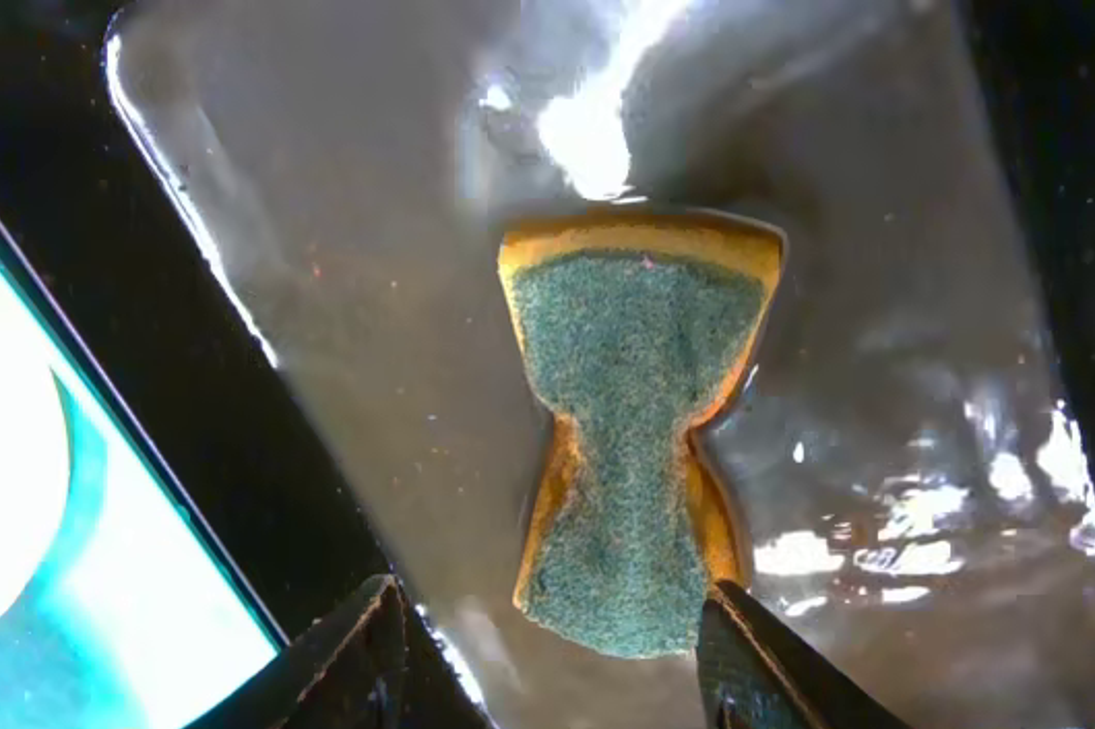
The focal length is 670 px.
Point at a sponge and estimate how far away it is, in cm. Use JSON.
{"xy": [641, 422], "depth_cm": 12.8}
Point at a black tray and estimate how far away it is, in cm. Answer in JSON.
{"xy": [306, 432], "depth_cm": 17.8}
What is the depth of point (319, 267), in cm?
16.1
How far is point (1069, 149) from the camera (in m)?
0.11
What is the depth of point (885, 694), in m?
0.17
